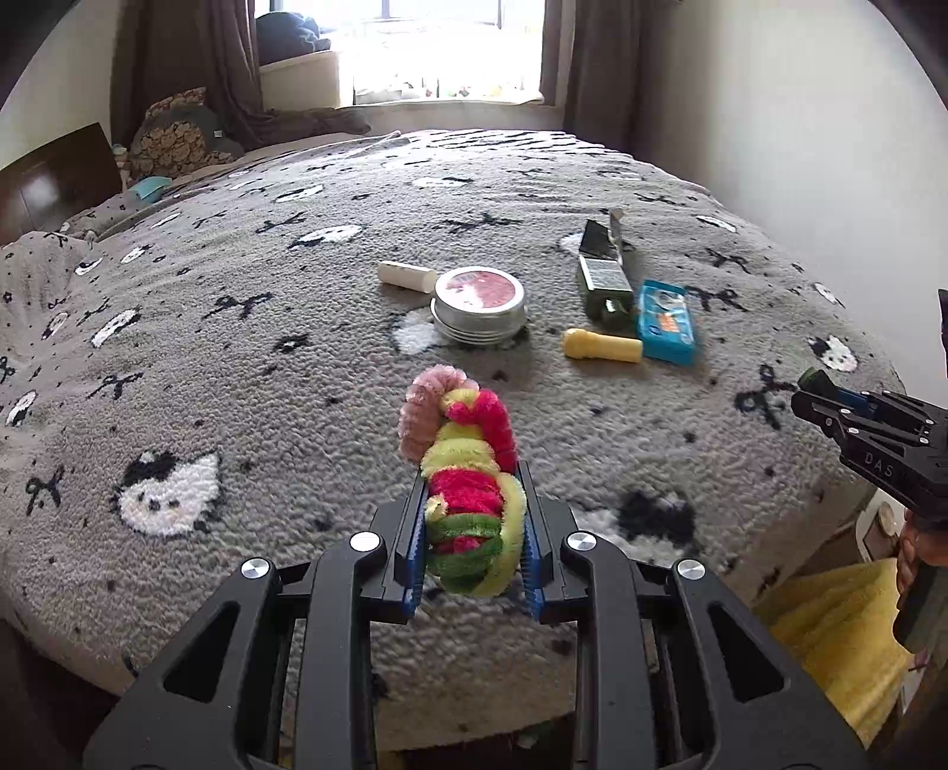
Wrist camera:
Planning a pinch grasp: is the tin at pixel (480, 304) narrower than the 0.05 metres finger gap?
No
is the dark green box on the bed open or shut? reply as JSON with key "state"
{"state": "open"}
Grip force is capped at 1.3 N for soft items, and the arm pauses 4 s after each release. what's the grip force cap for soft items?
The grip force cap for soft items is 1.3 N.
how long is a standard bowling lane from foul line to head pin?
It's 60 feet, or about 18.3 m, from the foul line to the head pin.
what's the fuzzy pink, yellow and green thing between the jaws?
a twisted pipe-cleaner craft
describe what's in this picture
A gripper holds a fuzzy multicoloured craft piece over a bed with a grey patterned blanket, where a few small items are laid out, with a second gripper at the right and a bright window behind.
